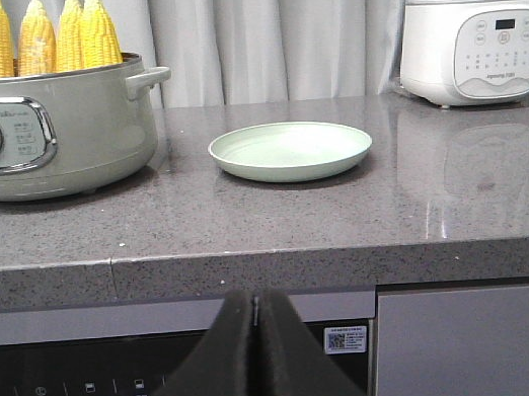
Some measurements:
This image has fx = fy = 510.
The straight-line distance between the gripper tips and the pot is 44.0 cm.
